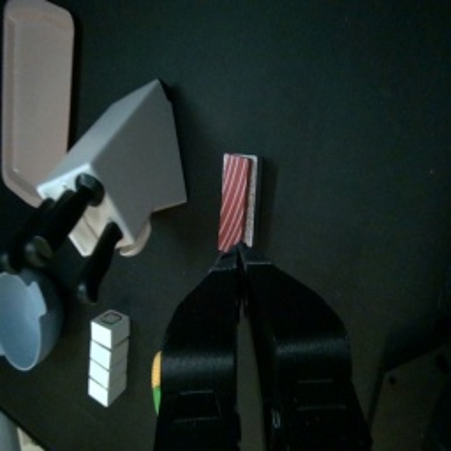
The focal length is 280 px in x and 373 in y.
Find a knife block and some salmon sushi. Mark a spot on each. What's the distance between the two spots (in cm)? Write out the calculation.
Knife block: pixel (127, 164), depth ≈ 24.3 cm
Salmon sushi: pixel (238, 203), depth ≈ 28.0 cm
Difference across the image ≈ 10.2 cm
Depth difference = 28.0 - 24.3 = 3.7 cm
Distance = √(difference across the image² + depth difference²) = √(10.2² + 3.7²) = 10.9 cm
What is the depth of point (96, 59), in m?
0.37
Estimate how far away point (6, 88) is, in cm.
41.5
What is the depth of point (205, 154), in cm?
32.3
